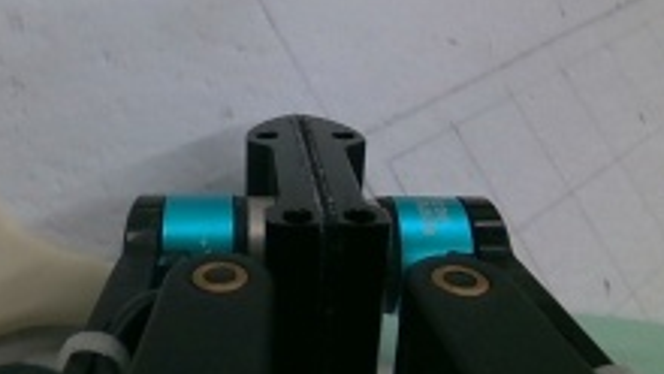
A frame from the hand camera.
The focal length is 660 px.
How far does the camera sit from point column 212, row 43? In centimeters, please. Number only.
12
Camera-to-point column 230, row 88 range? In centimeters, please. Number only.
11
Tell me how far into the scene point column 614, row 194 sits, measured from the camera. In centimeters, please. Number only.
16
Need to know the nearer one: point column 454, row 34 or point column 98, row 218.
point column 98, row 218
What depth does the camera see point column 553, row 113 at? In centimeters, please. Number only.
15
